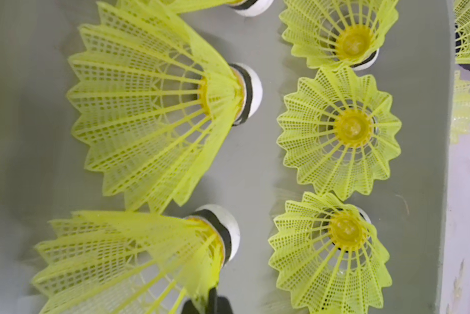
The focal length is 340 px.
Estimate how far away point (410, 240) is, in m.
0.217
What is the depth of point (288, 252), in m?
0.202
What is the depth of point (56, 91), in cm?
11.9
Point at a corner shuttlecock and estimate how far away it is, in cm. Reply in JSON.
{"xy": [339, 123], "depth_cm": 20.7}
